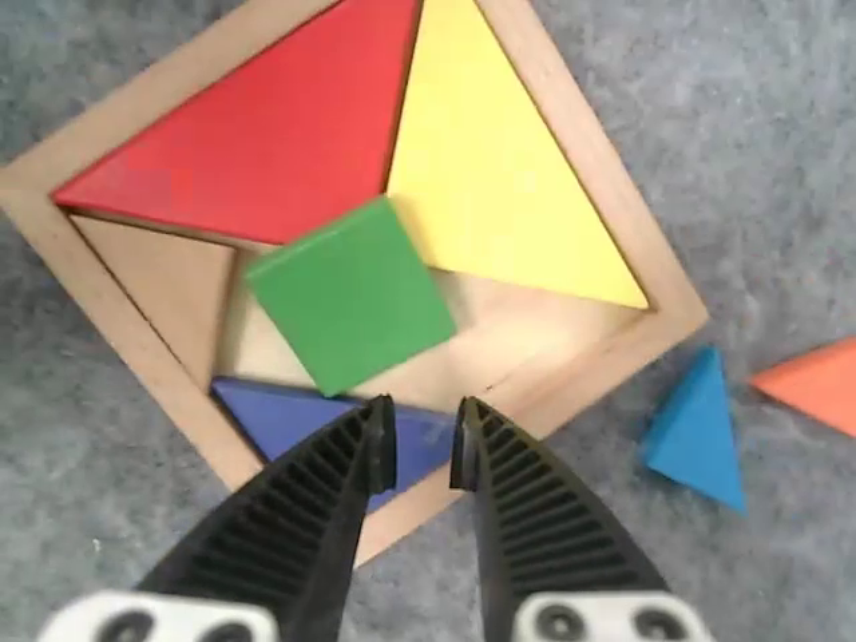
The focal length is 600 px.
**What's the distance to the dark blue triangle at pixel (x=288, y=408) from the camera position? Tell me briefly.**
Roughly 142 millimeters from the viewpoint.

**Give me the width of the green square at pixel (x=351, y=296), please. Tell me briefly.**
Something like 36 millimeters.

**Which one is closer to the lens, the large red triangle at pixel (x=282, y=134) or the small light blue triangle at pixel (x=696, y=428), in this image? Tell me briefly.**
The large red triangle, I think.

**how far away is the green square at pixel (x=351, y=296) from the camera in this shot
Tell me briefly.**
Estimated at 136 millimeters.

